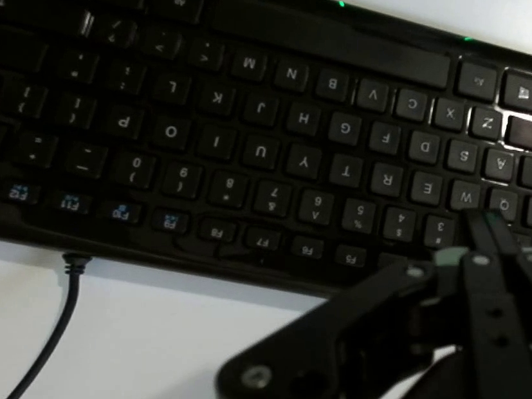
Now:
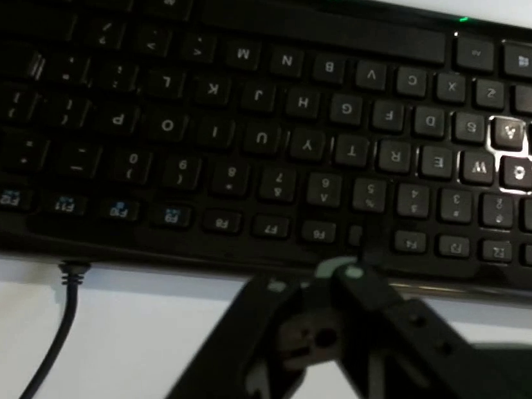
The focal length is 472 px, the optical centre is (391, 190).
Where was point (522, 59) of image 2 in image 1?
[522, 90]
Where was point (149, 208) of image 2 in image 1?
[149, 212]
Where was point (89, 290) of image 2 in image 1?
[89, 278]
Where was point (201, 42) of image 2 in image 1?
[208, 47]
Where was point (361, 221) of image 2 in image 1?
[348, 240]
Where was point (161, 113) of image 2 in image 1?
[165, 119]
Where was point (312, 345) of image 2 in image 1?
on the gripper
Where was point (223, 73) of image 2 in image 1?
[228, 82]
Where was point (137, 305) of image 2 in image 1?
[134, 295]
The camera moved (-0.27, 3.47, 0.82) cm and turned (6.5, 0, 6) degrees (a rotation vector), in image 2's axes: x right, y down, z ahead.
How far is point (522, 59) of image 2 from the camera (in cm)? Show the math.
Match in image 1: (522, 90)
Lens distortion: small
Corrected for the turn = (522, 90) rotated by (-6.5, 0, -6) degrees = (511, 132)
Shift in y = 132 - 59 = 73 px
Pixels from centre = 132 - 190 = -58 px
Depth = (focal length * move down - pixels from centre * move ahead) / shift = (472 * 3.47 - (-58) * 0.82) / 73 = (1637.84 - (-47.56)) / 73 = 1685.4 / 73 = 23.1 cm
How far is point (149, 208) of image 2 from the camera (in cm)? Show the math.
Match in image 1: (149, 212)
Lens distortion: small
Corrected for the turn = (149, 212) rotated by (-6.5, 0, -6) degrees = (152, 292)
Shift in y = 292 - 208 = 84 px
Pixels from centre = 292 - 190 = 102 px
Depth = (focal length * move down - pixels from centre * move ahead) / shift = (472 * 3.47 - 102 * 0.82) / 84 = (1637.84 - 83.64) / 84 = 1554.2 / 84 = 18.5 cm
